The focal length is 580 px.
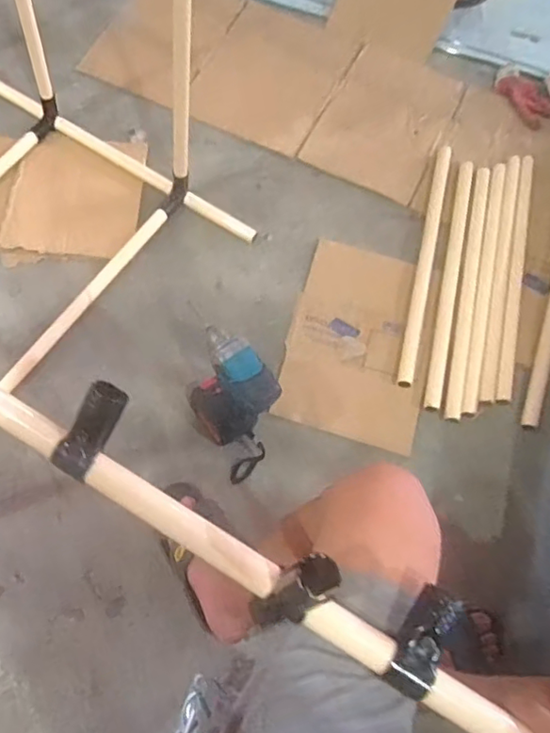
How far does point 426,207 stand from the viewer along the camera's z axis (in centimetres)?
131.3

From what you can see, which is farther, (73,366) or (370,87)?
(370,87)

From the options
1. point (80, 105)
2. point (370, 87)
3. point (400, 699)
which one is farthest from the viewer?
point (370, 87)

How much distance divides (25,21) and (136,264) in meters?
0.461

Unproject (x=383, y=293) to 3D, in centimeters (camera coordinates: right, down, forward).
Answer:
(19.8, -13.6, 120.2)

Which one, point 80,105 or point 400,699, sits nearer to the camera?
point 400,699

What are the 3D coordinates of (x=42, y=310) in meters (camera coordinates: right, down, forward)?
(-0.447, -0.106, 1.065)

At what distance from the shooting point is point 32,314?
1.057 meters

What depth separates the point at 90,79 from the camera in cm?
131.3

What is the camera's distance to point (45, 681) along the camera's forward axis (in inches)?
31.59

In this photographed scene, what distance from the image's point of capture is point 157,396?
102.8 centimetres

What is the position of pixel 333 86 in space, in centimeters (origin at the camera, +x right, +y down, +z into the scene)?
(11.6, -62.7, 142.2)

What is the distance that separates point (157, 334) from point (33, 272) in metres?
0.279

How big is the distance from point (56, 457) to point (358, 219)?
3.159 feet

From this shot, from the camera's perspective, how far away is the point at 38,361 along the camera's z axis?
1004 mm

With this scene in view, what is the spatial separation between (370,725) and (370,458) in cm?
64.0

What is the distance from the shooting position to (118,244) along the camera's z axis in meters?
1.140

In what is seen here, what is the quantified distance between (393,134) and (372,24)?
31.9 centimetres

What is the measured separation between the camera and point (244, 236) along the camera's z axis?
3.927ft

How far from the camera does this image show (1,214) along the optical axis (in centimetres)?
113.9

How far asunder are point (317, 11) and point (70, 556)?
137.6 cm

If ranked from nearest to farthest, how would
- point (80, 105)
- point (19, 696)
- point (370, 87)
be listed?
1. point (19, 696)
2. point (80, 105)
3. point (370, 87)

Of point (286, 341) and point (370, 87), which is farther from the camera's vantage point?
point (370, 87)
